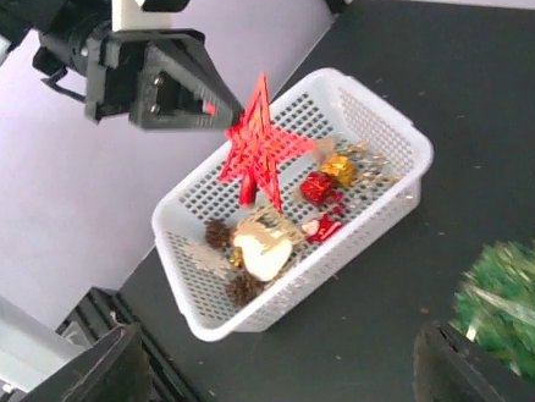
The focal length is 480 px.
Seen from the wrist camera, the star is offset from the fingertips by 0.4 in to the left.
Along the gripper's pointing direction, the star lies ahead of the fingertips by 8.3 in.
